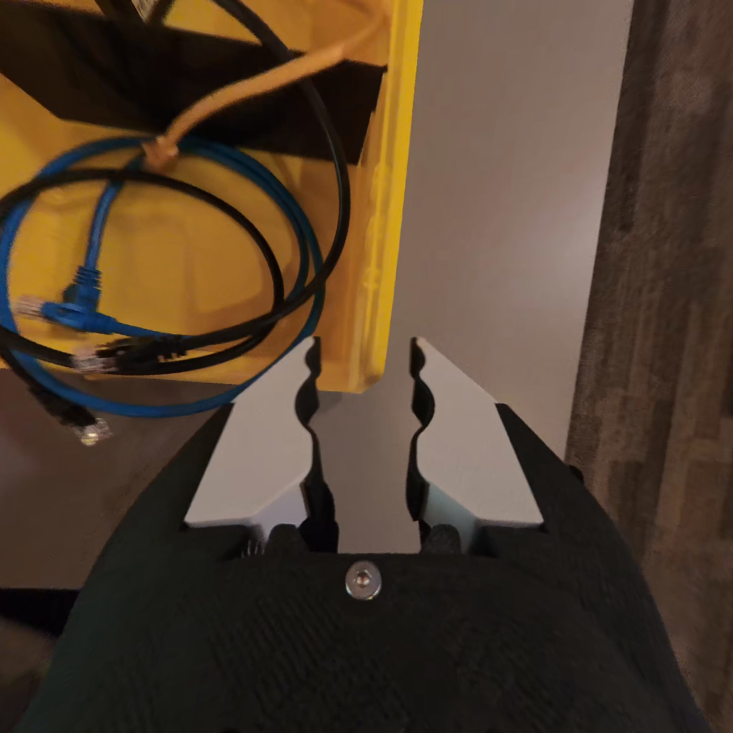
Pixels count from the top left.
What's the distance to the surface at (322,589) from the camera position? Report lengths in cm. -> 4.9 centimetres.
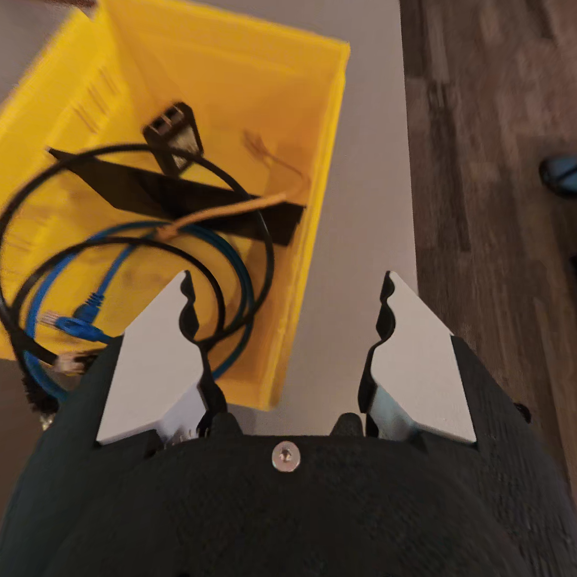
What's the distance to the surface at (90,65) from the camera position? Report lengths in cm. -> 19.7 centimetres.
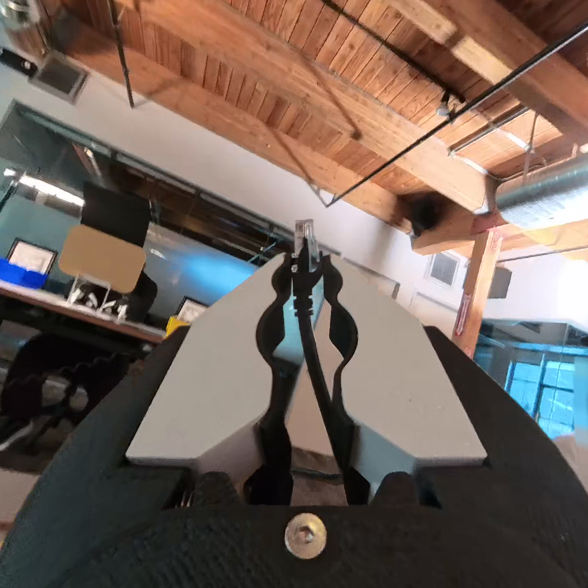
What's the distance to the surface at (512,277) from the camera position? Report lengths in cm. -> 482.1 centimetres.
